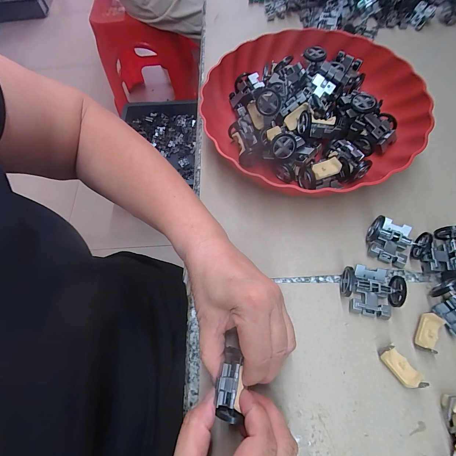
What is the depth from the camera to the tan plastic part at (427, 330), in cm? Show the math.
Opposite edges: (433, 312), (424, 350)
True size across the view ≈ 3.3 cm
Size in the image = √((433 - 424)² + (350 - 312)²) = 39 px
Focal length ≈ 270 px
Depth = focal length × true size / size in the image = 270 × 3.3 / 39 = 22.8 cm
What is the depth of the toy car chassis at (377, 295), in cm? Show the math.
Opposite edges: (339, 291), (407, 291)
True size across the view ≈ 6.2 cm
Size in the image = 407 - 339 = 68 px
Depth = focal length × true size / size in the image = 270 × 6.2 / 68 = 24.6 cm
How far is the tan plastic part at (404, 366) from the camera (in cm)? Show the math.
Opposite edges: (383, 347), (420, 388)
True size across the view ≈ 4.6 cm
Size in the image = √((420 - 383)² + (388 - 347)²) = 55 px
Depth = focal length × true size / size in the image = 270 × 4.6 / 55 = 22.6 cm
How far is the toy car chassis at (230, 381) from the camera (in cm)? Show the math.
Opposite edges: (229, 346), (229, 424)
True size across the view ≈ 5.9 cm
Size in the image = 424 - 346 = 78 px
Depth = focal length × true size / size in the image = 270 × 5.9 / 78 = 20.4 cm
